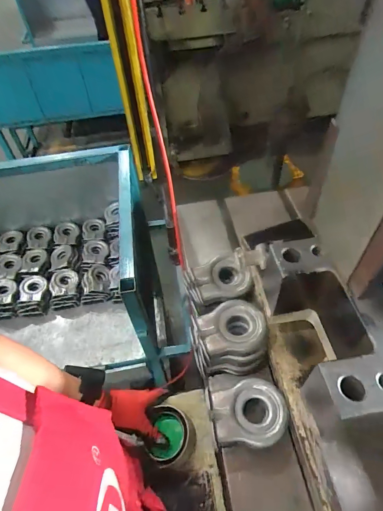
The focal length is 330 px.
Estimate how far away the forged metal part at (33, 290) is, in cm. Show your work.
Edge pixels: (18, 288), (47, 288)
Real size: about 10.1 cm
Size in the image = 47 - 18 = 29 px
Distance from the camera = focal length * real size / size in the image = 330 * 10.1 / 29 = 114.9 cm
